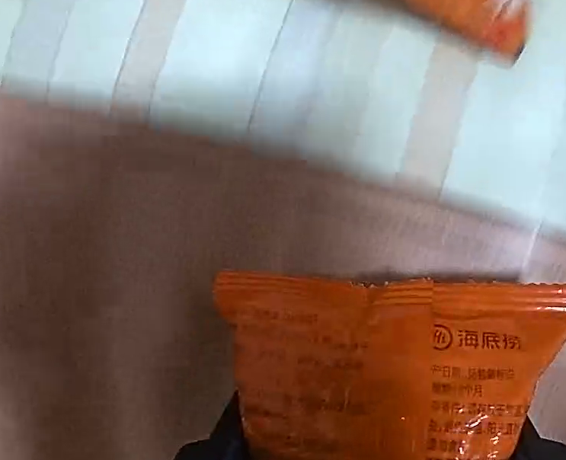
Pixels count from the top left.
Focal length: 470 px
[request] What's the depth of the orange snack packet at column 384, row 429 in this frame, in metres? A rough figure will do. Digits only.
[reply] 0.09
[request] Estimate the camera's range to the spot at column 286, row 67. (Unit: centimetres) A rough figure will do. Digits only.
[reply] 13
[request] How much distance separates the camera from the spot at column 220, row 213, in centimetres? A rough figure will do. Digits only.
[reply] 13
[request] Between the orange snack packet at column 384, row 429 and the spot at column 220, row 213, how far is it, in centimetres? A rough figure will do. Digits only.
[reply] 8
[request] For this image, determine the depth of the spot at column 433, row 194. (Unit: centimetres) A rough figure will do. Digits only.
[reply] 13
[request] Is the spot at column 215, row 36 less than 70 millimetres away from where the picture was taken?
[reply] No
